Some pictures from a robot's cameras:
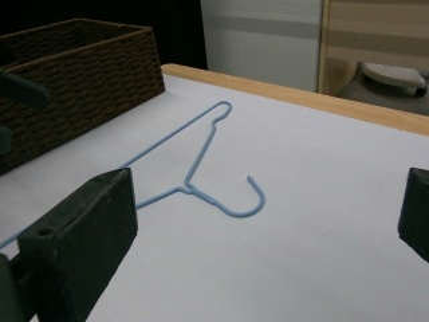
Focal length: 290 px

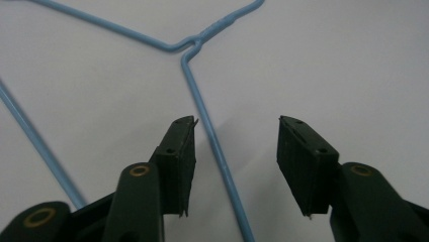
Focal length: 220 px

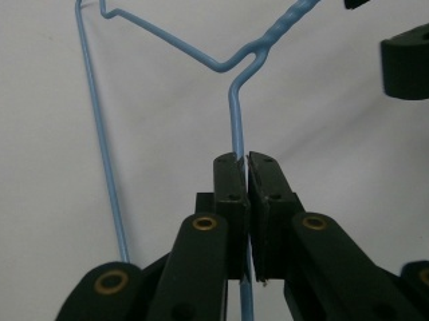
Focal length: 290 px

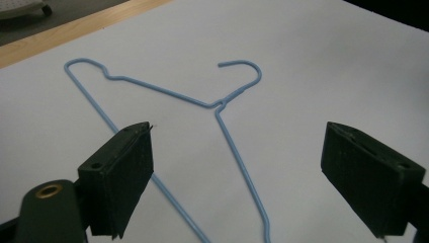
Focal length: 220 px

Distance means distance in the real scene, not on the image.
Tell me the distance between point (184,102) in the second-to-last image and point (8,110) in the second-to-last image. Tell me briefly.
Best guess: 128mm.
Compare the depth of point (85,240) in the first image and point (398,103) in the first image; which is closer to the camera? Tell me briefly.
Point (85,240) in the first image sits closer.
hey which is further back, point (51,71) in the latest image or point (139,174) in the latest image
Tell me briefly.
Point (51,71) in the latest image lies farther out.
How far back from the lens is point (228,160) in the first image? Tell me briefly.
I'd say 379mm.
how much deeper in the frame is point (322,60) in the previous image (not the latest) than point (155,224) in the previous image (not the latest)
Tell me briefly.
Something like 57mm.
